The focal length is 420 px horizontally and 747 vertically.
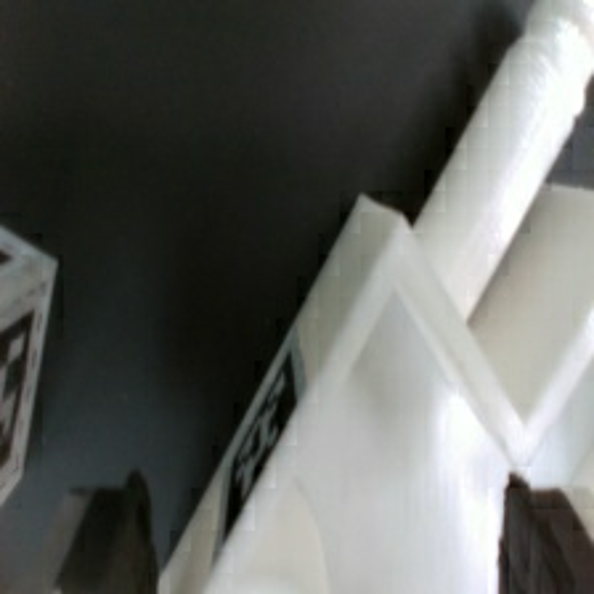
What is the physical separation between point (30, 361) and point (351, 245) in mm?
69

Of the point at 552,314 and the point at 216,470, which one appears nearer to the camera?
the point at 552,314

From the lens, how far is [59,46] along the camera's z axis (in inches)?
3.46

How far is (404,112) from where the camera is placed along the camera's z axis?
95 millimetres

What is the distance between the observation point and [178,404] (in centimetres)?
9.8

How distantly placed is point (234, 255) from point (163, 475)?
0.034 metres

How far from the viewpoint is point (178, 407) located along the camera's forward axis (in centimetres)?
9.8

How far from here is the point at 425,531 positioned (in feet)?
0.345

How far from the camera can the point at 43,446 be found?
9.7 cm

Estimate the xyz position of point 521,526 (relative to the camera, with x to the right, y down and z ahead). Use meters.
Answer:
(0.040, 0.024, 0.076)

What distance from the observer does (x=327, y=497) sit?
10.2cm

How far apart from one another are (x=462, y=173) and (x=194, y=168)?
5.8 cm

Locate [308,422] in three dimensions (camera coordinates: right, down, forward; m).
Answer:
(0.001, 0.013, 0.072)

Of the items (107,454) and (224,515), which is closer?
(224,515)

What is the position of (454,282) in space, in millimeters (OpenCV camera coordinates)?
(32, -1, 87)

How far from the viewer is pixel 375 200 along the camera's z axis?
0.097 meters

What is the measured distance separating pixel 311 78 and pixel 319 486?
2.13 inches

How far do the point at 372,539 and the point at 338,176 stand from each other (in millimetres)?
51

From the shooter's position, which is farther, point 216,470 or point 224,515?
point 216,470

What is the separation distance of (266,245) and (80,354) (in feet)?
0.145

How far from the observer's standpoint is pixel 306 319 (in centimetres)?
8.9
